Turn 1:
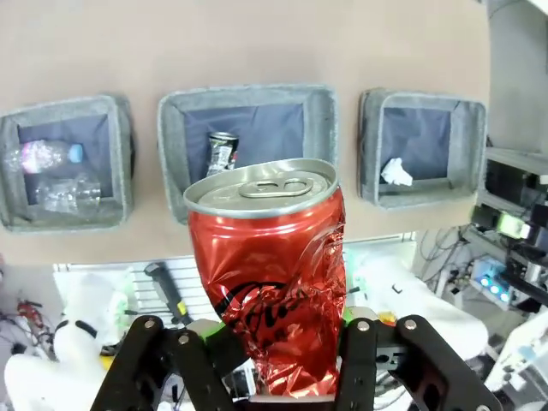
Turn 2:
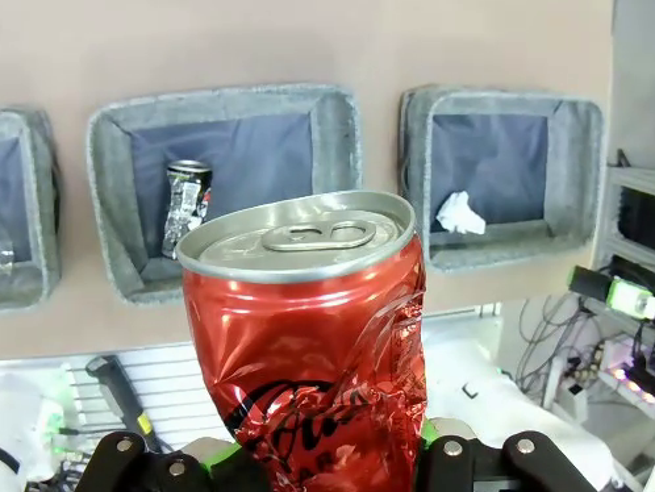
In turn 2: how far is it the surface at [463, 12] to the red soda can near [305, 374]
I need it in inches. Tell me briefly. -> Just about 24.1 inches.
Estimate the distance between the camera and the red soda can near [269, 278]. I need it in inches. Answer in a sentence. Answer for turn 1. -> It's about 3.7 inches away.
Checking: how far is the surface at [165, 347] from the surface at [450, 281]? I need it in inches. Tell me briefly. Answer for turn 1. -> 95.7 inches or so.
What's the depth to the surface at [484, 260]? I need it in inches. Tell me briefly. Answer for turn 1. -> 82.8 inches, roughly.
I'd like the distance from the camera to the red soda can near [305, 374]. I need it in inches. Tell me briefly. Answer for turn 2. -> 3.6 inches, roughly.
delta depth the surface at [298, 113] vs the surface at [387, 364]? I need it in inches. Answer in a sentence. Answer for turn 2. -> That's about 17.8 inches.
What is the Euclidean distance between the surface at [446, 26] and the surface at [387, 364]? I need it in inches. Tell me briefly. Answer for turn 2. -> Around 22.9 inches.
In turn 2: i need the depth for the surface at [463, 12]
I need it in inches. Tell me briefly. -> About 22.4 inches from the camera.
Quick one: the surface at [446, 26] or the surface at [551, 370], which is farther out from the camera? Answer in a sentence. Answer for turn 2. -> It would be the surface at [551, 370].
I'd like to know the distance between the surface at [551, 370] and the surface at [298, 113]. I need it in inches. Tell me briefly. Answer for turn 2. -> Somewhere around 78.2 inches.
